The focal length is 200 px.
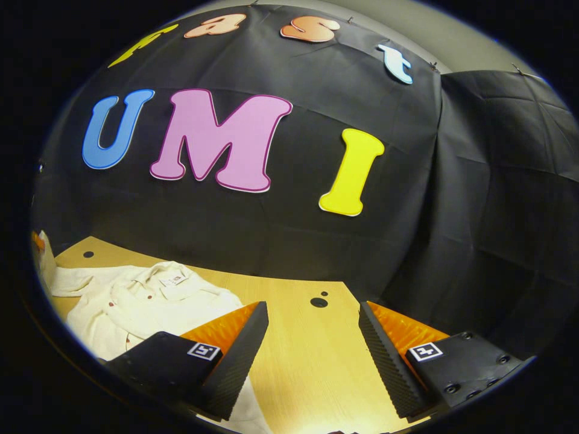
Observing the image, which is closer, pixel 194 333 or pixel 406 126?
pixel 194 333

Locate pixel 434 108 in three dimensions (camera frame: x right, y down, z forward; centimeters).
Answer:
(60.3, -55.0, 53.2)

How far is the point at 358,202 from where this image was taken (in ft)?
1.96

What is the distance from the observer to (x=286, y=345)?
32.9cm

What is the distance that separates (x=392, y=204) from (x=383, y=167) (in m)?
0.16

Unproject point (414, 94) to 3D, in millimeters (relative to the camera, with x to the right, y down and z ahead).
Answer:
(472, -574, 502)

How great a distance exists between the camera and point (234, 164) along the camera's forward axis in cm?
48.5

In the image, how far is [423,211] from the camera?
0.66 meters

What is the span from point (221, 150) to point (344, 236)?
0.49m

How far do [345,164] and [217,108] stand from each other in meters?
0.42

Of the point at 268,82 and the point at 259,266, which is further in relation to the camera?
the point at 259,266

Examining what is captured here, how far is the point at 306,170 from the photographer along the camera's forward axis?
20.99 inches

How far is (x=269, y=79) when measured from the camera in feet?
1.38

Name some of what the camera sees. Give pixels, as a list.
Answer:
- garment (149, 298)

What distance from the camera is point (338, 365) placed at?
27.3 cm

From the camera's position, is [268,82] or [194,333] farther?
[268,82]

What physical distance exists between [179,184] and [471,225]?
0.96 m

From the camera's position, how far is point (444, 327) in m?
0.45
